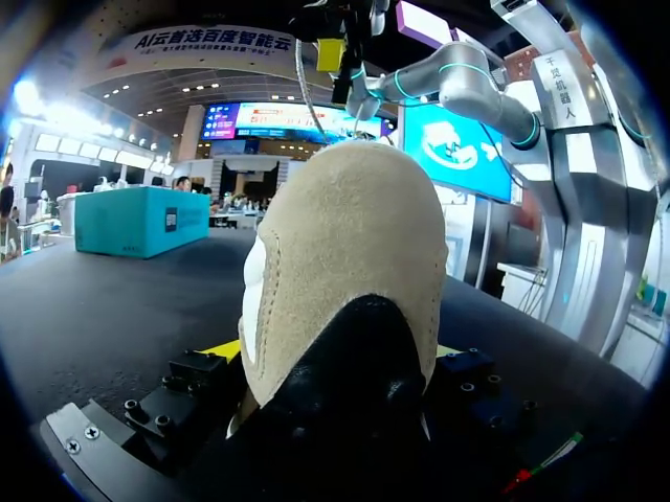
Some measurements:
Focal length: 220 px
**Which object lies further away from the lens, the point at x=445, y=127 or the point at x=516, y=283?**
It's the point at x=445, y=127.

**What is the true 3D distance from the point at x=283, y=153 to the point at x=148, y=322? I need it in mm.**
Approximately 6840mm.

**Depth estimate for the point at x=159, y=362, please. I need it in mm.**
Its depth is about 104mm.

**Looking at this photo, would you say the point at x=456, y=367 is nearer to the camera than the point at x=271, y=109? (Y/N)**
Y

